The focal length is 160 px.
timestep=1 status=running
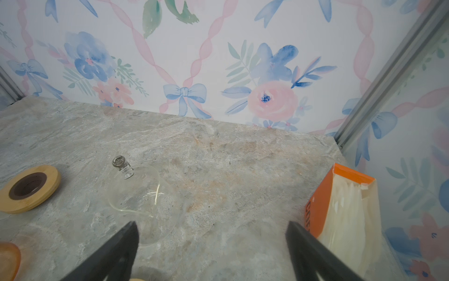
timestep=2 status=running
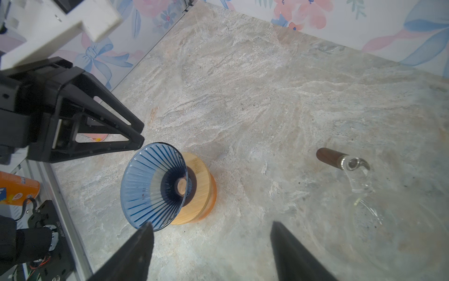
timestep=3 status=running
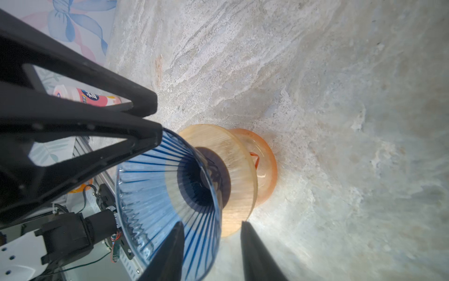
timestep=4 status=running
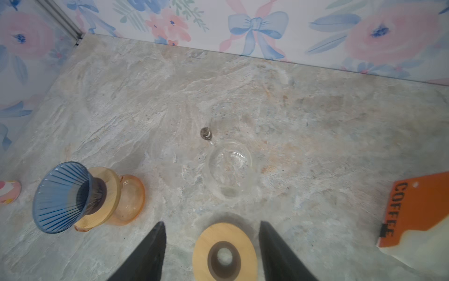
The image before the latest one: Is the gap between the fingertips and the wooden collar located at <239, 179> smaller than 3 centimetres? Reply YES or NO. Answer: NO
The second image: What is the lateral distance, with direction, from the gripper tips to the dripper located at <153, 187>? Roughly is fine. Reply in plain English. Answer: Around 8 centimetres to the left.
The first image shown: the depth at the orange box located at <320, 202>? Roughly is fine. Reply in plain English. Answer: I'd estimate 26 centimetres.
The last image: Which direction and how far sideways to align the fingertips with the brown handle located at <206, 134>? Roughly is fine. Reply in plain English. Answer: Roughly 1 centimetre to the left for the brown handle located at <206, 134>.
